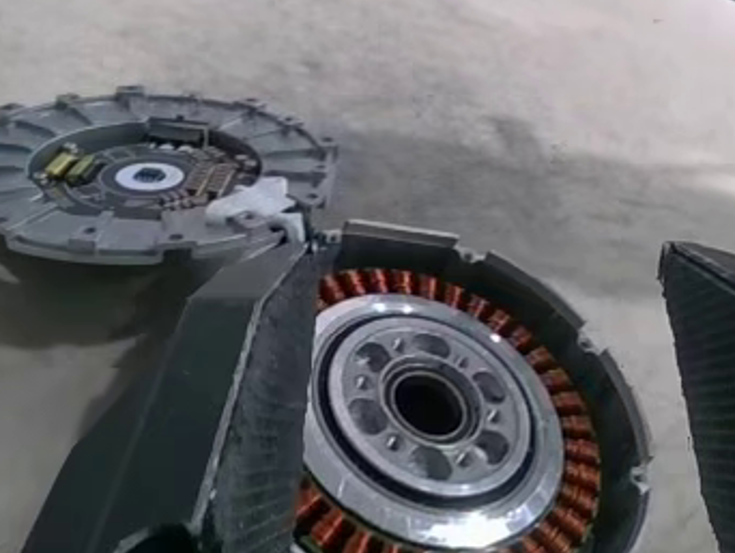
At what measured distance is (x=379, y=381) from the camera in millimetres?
155

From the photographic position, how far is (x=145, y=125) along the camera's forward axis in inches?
8.12

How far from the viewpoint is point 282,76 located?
27.2cm

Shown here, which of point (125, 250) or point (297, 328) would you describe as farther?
point (125, 250)

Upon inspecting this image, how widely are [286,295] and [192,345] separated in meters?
0.040

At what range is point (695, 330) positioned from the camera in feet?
0.328

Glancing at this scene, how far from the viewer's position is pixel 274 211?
0.581 feet

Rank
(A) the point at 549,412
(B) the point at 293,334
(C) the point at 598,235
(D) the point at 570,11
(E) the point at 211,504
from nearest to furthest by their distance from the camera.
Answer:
(E) the point at 211,504, (B) the point at 293,334, (A) the point at 549,412, (C) the point at 598,235, (D) the point at 570,11

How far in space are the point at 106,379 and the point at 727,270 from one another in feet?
0.409

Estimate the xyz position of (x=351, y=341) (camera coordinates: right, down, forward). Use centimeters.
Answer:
(-0.3, 1.2, 15.9)

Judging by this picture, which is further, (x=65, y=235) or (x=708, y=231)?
(x=708, y=231)

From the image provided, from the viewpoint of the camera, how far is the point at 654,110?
34.2cm

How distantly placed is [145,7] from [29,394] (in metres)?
0.156

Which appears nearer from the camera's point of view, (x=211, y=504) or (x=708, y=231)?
(x=211, y=504)

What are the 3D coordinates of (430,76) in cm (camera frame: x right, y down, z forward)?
(2.3, -7.3, 30.1)

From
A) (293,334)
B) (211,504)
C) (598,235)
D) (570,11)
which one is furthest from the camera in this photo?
(570,11)

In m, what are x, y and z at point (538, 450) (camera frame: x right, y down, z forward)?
(0.031, 0.031, 0.153)

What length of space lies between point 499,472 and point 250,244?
6.5cm

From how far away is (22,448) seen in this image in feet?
0.512

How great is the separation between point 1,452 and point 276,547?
0.078 metres

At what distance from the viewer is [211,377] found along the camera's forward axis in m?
0.073

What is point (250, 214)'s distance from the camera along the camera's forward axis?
17.6 cm

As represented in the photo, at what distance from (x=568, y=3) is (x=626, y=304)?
0.207 meters
